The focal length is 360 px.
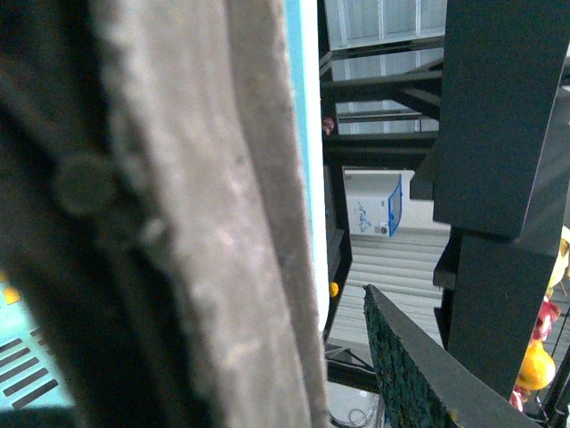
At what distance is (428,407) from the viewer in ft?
0.216

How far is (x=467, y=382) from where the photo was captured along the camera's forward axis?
66 mm

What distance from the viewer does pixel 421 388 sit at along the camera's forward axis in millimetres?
68

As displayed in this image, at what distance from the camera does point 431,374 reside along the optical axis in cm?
6.7

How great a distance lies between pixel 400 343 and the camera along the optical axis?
76 mm

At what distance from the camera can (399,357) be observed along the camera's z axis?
78mm

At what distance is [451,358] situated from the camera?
7.2 cm

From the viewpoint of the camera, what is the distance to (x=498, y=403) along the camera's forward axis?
0.061 m

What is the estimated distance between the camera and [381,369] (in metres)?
0.089

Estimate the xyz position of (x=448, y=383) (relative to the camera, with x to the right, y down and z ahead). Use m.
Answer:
(0.030, 0.030, 0.065)

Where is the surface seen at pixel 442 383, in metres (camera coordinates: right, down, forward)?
(0.029, 0.030, 0.065)
